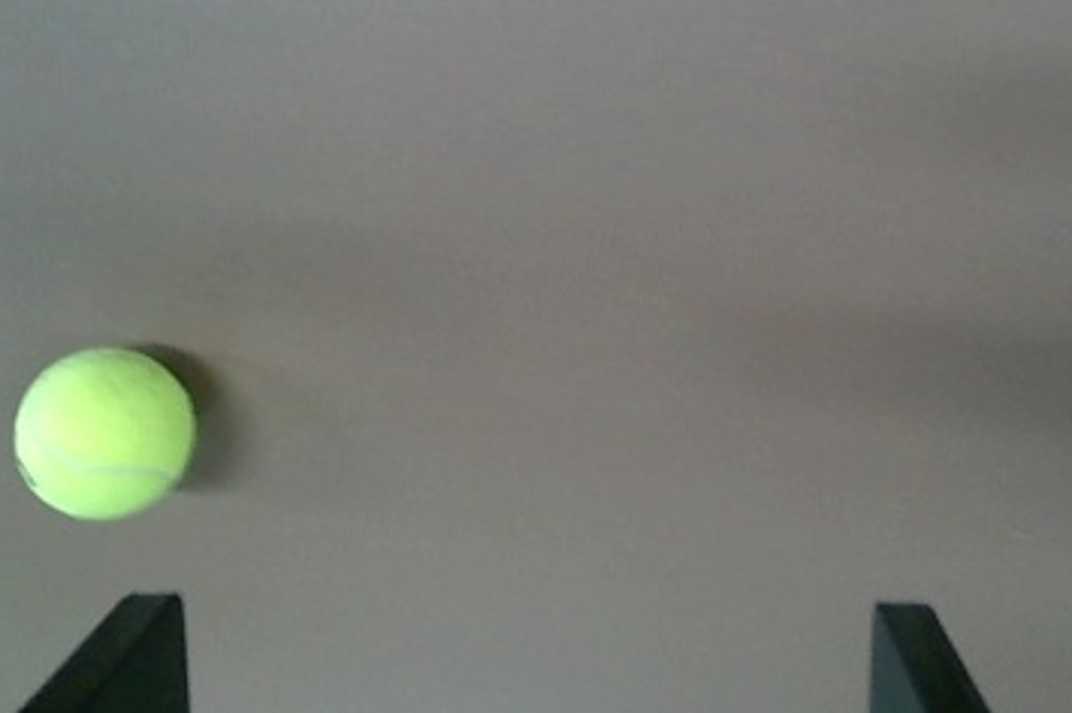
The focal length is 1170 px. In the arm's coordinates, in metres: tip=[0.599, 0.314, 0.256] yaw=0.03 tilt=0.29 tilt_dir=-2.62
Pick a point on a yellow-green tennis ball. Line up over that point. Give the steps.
Yellow-green tennis ball: at (104, 427)
Going straight down, the gripper lands at: (769, 194)
Error right in the image ≈ -0.254 m
Error up in the image ≈ -0.098 m
Image right, in the arm's axes = (cos(yaw), sin(yaw)) = (cos(0.03), sin(0.03)) = (1.000, 0.030)
Image up, in the arm's axes = (-sin(yaw), cos(yaw)) = (-0.030, 1.000)
Move = error right · image right + error up · image up = -0.254 · (1.000, 0.030) + (-0.098) · (-0.030, 1.000) = (-0.251, -0.106) m
Goal = tip + move = (0.599, 0.314) + (-0.251, -0.106) = (0.348, 0.208) m
Length of the move = √((-0.251)² + (-0.106)²) = 0.272 m
Lined up before the move (within 0.02 m)? 0.272 ≥ 0.02, so no
